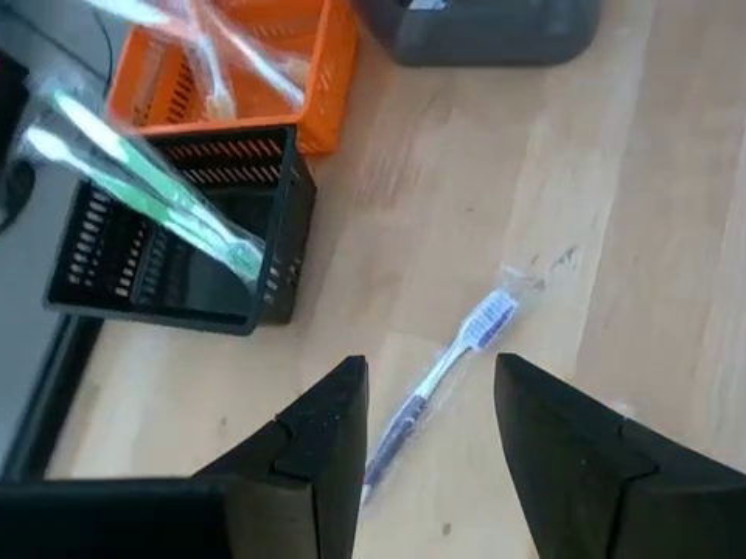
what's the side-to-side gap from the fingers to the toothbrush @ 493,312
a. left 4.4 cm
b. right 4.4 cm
b. right 4.4 cm
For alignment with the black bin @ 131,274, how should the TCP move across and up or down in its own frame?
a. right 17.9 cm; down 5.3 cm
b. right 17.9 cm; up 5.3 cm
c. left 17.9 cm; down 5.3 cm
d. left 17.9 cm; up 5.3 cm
c. left 17.9 cm; down 5.3 cm
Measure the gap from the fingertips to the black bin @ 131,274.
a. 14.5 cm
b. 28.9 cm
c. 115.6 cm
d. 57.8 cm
b. 28.9 cm
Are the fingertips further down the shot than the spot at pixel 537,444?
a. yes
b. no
b. no
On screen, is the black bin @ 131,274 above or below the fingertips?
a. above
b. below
a. above
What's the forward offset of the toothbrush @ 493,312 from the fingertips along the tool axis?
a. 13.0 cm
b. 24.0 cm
a. 13.0 cm
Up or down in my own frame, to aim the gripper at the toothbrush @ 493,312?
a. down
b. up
a. down
